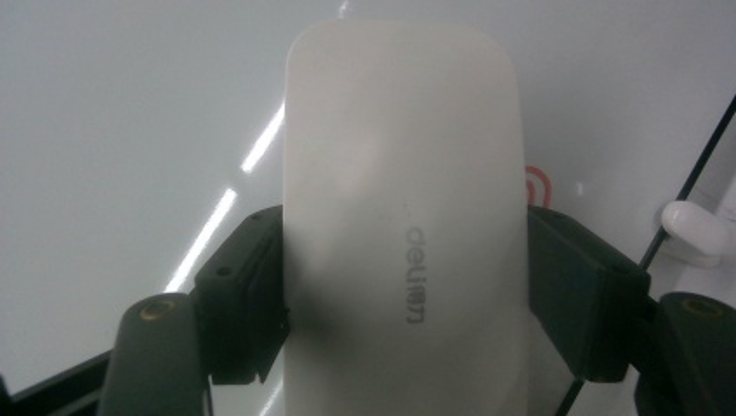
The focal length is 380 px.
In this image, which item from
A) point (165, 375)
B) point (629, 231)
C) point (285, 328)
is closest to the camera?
point (165, 375)

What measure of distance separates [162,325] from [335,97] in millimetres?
59

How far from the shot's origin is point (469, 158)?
0.289 feet

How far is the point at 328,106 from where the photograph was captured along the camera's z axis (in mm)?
89

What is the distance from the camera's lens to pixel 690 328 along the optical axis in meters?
0.056

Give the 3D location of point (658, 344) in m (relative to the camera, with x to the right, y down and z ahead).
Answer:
(0.046, 0.022, 0.059)

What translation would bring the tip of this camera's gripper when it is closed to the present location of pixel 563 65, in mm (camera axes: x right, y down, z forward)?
(57, -56, 15)

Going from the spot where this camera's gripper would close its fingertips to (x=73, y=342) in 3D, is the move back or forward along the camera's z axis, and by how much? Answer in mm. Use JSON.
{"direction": "forward", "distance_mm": 54}

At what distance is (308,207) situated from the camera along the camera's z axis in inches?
3.40

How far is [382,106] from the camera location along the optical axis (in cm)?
8.8

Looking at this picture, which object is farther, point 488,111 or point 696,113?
point 696,113

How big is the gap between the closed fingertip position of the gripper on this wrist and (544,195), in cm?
5.1

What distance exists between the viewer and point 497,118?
0.294ft

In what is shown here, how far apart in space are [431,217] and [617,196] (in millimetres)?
83

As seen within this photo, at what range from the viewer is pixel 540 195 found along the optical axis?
0.125 meters

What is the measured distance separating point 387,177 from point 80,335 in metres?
0.169

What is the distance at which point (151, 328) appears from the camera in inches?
2.39

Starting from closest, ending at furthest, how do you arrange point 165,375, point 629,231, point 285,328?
1. point 165,375
2. point 285,328
3. point 629,231

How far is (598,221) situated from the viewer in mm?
127

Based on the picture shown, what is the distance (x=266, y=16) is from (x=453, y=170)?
0.142 metres

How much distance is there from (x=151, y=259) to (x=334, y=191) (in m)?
0.127

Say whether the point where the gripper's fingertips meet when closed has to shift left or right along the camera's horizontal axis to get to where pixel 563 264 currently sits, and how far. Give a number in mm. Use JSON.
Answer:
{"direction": "right", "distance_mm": 29}

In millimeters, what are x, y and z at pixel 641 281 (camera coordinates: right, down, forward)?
(47, 13, 64)

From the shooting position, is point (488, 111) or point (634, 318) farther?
point (488, 111)

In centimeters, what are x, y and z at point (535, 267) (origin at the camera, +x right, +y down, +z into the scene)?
(3.9, 1.4, 8.7)

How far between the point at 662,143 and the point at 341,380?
0.134 m

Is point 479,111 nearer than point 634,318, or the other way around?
point 634,318
